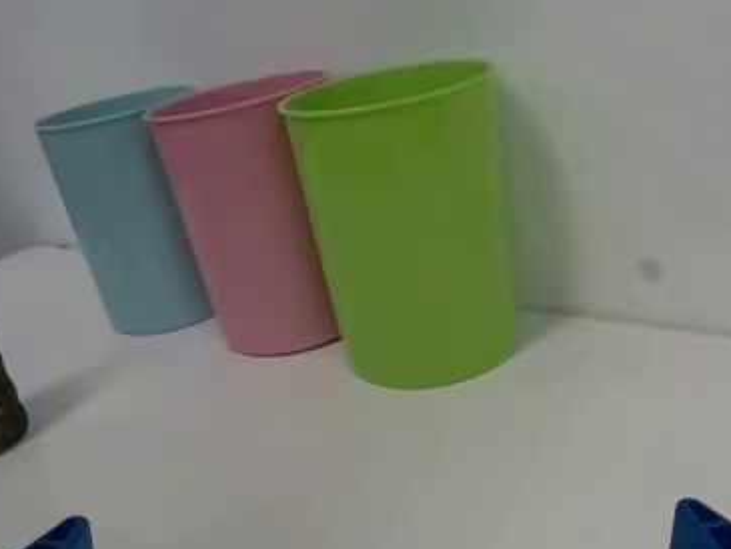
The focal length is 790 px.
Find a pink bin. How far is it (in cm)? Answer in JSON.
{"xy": [247, 213], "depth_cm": 62.3}
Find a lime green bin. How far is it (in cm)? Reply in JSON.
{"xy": [409, 225], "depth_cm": 53.1}
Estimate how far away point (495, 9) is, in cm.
56.6
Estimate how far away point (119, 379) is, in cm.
70.2
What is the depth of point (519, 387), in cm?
56.2
